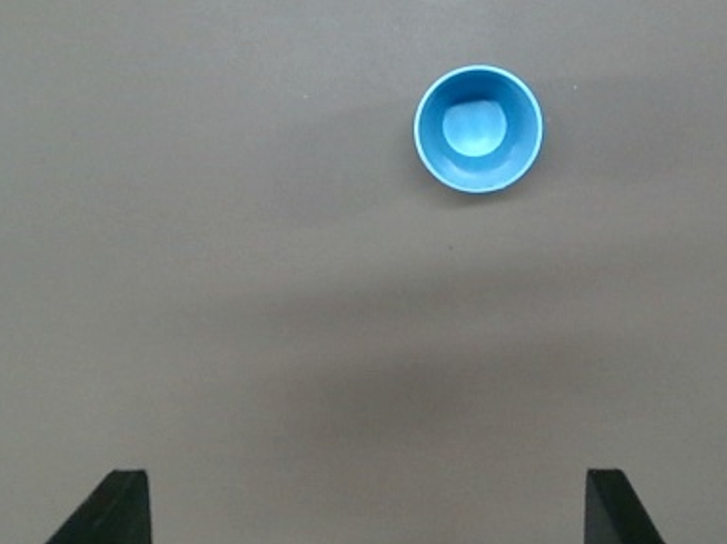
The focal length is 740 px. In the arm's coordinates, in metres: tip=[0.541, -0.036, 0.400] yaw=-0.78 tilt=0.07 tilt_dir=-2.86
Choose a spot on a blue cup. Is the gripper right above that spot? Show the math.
Blue cup: at (479, 126)
Spot straight below the gripper: (422, 206)
Offset right in the picture ~ 0.045 m
Offset up in the picture ~ 0.061 m
Picture right, in the arm's axes = (cos(yaw), sin(yaw)) = (cos(-0.78), sin(-0.78)) = (0.711, -0.703)
Picture up, in the arm's axes = (-sin(yaw), cos(yaw)) = (0.703, 0.711)
Move = offset right * picture right + offset up * picture up = 0.045 * (0.711, -0.703) + 0.061 * (0.703, 0.711) = (0.075, 0.012) m
New position = tip + move = (0.541, -0.036) + (0.075, 0.012) = (0.616, -0.024) m
Distance to move = sqrt(0.075**2 + 0.012**2) = 0.076 m
Lined up (within 0.02 m)? 0.076 >= 0.02, so no
